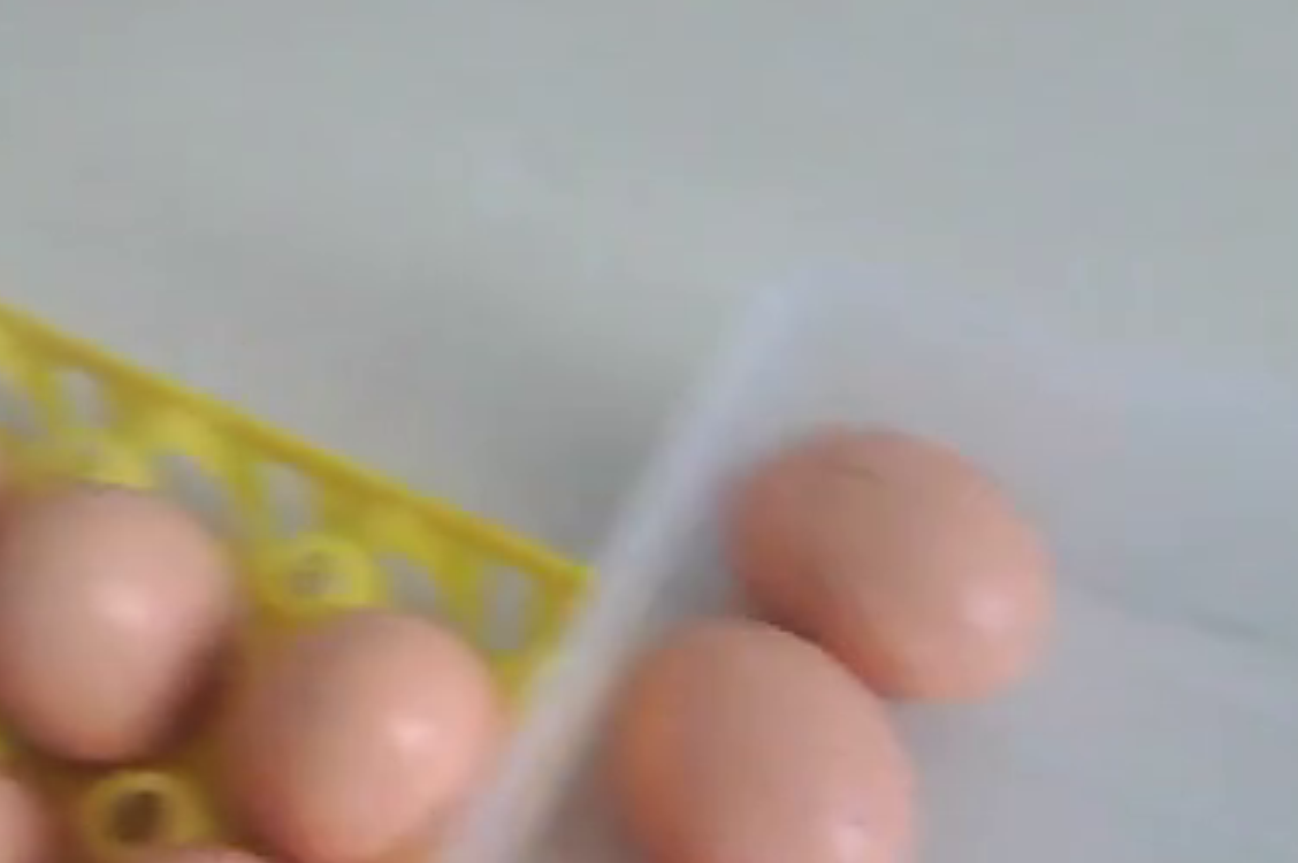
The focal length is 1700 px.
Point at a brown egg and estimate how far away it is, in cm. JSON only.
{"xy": [878, 543], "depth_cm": 27.4}
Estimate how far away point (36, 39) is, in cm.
40.2
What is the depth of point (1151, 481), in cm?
28.5
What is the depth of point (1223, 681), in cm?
30.0
